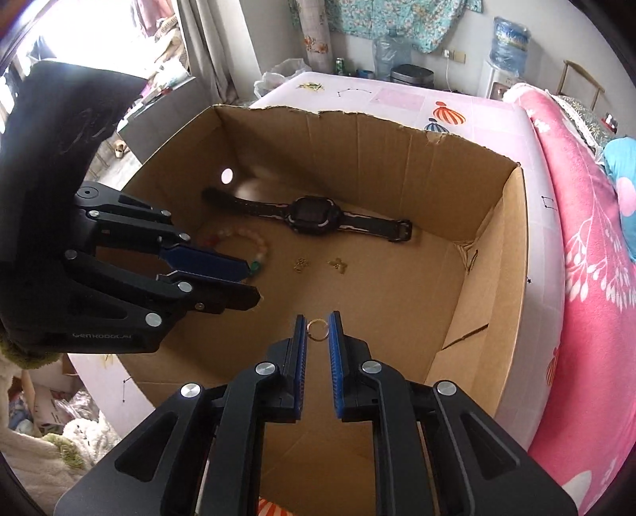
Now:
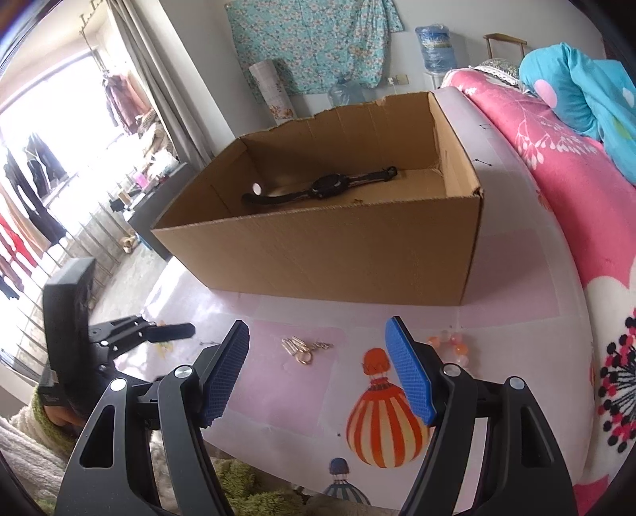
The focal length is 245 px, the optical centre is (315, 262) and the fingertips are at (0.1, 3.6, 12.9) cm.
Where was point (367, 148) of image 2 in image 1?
[386, 187]
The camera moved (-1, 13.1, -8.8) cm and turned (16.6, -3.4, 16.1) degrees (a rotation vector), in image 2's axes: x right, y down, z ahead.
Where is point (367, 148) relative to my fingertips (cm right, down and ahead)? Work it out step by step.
In image 1: (386, 187)
Lens distortion: too large to triangulate
Depth ≈ 30.0 cm
Right of the camera ≈ 7.0 cm
Down from the camera ≈ -15.4 cm
From the fingertips = (right, down, depth) − fingertips = (7.0, -15.4, 30.0) − (0.1, 3.6, 12.9) = (6.9, -19.0, 17.1) cm
Is that point where the fingertips would close? no
